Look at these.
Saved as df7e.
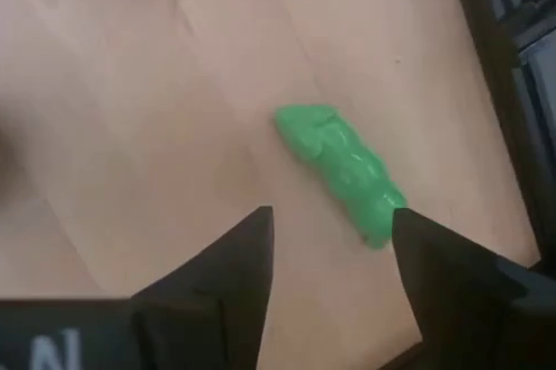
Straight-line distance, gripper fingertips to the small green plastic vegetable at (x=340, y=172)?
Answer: ~0.064 m
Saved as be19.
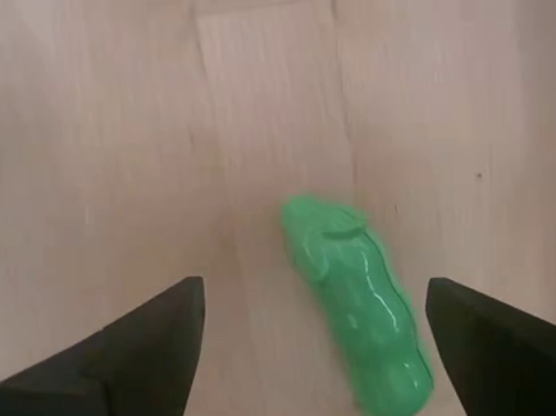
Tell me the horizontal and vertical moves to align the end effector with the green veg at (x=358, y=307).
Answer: right: 0.017 m, then down: 0.012 m
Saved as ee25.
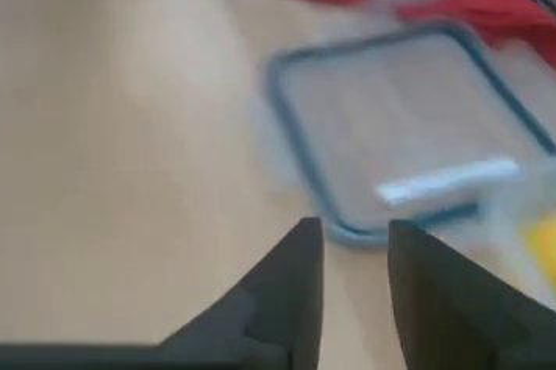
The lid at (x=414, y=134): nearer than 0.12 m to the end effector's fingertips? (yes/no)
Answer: no
